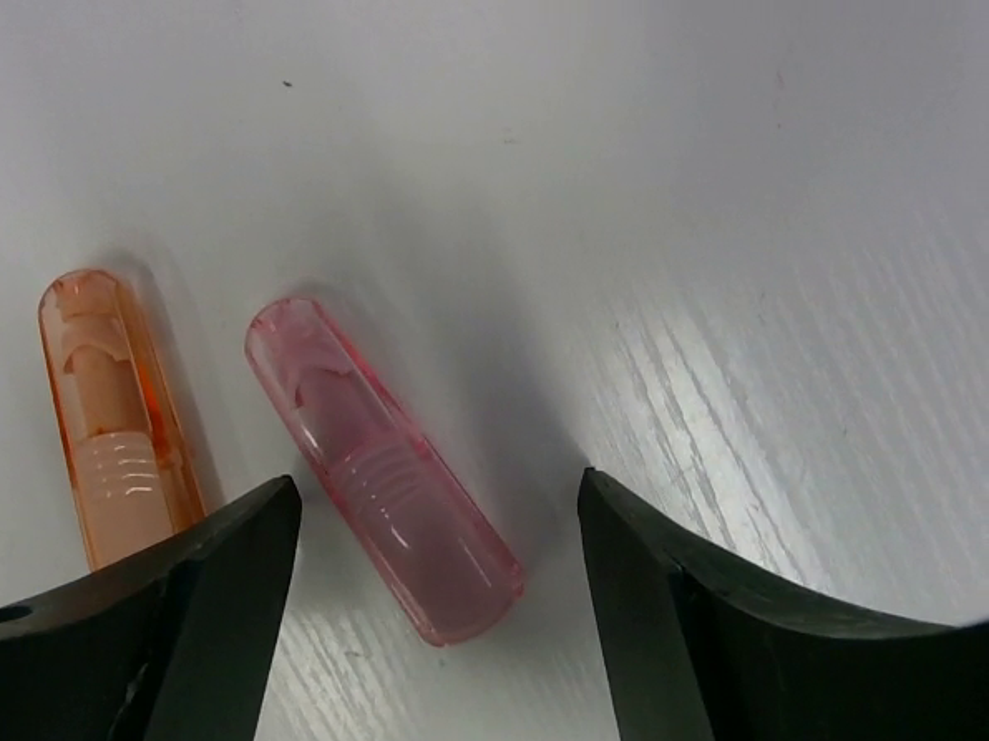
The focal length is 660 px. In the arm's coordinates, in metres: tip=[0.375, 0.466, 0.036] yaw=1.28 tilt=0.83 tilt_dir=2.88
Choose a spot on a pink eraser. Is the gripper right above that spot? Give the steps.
Pink eraser: pixel (455, 579)
Spot straight below the gripper: (438, 487)
Error right in the picture ≈ 0.004 m
Error up in the picture ≈ -0.018 m
Picture right, in the arm's axes = (cos(yaw), sin(yaw)) = (cos(1.28), sin(1.28)) = (0.287, 0.958)
Picture up, in the arm's axes = (-sin(yaw), cos(yaw)) = (-0.958, 0.287)
Move = error right × picture right + error up × picture up = 0.004 × (0.287, 0.958) + (-0.018) × (-0.958, 0.287) = (0.018, -0.001) m
New position = tip + move = (0.375, 0.466) + (0.018, -0.001) = (0.393, 0.465) m
Length of the move = √(0.018² + (-0.001)²) = 0.018 m
Lined up (within 0.02 m)? 0.018 < 0.02, so yes
